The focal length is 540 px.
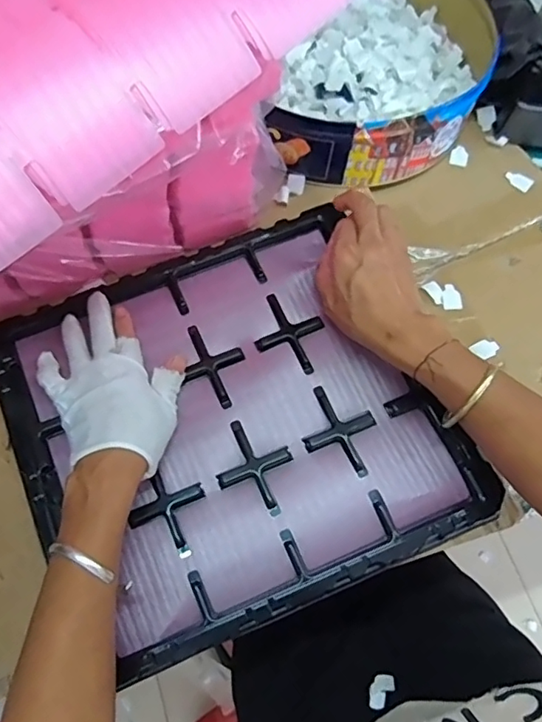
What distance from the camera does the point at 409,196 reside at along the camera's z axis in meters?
0.60

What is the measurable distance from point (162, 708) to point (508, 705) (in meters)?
0.91

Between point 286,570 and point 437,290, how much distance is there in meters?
0.31

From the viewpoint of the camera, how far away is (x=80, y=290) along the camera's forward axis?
522mm

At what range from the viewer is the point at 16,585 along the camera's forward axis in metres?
0.41

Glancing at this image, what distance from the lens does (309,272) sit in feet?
1.76

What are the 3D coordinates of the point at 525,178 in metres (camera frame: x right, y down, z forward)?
(0.268, -0.190, 0.608)

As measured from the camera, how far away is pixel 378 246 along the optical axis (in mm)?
477

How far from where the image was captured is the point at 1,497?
1.439 feet

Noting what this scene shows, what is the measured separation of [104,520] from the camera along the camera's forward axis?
0.37 metres

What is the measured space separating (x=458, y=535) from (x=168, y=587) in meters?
0.24

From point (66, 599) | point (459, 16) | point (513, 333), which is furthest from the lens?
point (459, 16)

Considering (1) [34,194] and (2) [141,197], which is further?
(2) [141,197]

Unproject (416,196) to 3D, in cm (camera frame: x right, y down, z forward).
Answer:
(15.3, -17.2, 60.1)

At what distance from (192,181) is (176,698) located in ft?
3.21

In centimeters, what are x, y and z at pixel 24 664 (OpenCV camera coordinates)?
(-15.8, 19.5, 31.8)

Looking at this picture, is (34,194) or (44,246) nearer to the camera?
(34,194)

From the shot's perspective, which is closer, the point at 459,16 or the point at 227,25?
the point at 227,25

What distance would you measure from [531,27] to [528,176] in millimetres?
138

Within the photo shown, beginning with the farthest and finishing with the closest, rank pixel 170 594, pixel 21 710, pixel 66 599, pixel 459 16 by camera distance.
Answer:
pixel 459 16 > pixel 170 594 > pixel 66 599 > pixel 21 710

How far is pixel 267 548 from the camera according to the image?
1.398ft

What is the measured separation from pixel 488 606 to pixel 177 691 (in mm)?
717

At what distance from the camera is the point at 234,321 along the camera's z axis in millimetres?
515
